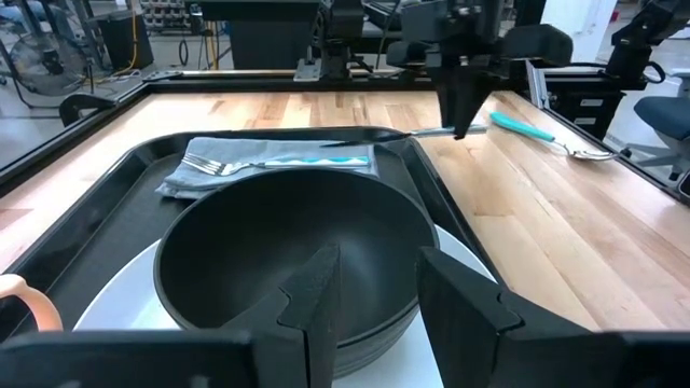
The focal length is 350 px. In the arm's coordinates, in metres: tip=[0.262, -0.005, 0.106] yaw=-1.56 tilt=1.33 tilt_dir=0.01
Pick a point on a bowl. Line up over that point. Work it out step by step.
Bowl: at (291, 248)
Spot straight below the gripper: below the picture
Gap right in the picture ≈ -0.053 m
Gap up in the picture ≈ 0.118 m
Picture right, in the arm's axes = (cos(yaw), sin(yaw)) = (cos(-1.56), sin(-1.56)) = (0.011, -1.000)
Picture up, in the arm's axes = (-sin(yaw), cos(yaw)) = (1.000, 0.011)
Move = gap right × picture right + gap up × picture up = -0.053 × (0.011, -1.000) + 0.118 × (1.000, 0.011) = (0.117, 0.054) m
Target = tip + move = (0.262, -0.005) + (0.117, 0.054) = (0.379, 0.049) m
Length of the move = √(0.117² + 0.054²) = 0.129 m
Lined up before moving (within 0.02 m)? 0.129 ≥ 0.02, so no
